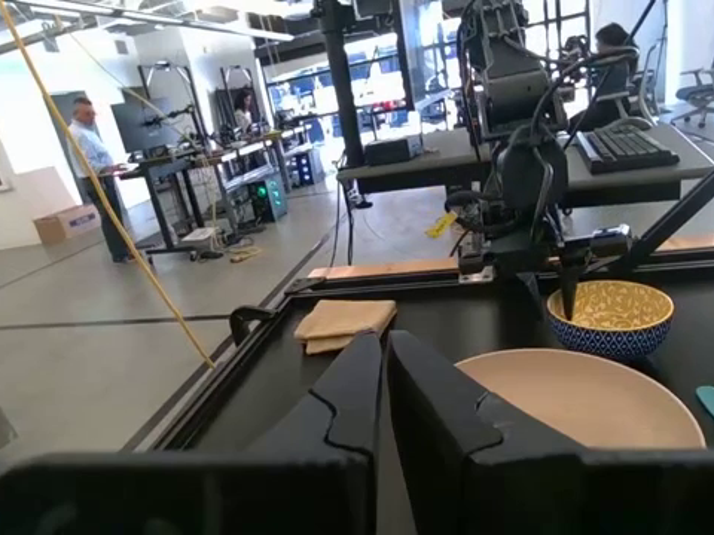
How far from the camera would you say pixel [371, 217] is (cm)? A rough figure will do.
392 cm
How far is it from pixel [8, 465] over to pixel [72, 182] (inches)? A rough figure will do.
188 in
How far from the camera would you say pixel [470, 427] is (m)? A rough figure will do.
0.06 m
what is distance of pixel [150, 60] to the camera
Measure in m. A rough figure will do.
5.24 m
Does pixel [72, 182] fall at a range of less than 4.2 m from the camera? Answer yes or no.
No
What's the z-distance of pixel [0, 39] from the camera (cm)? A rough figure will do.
510 cm
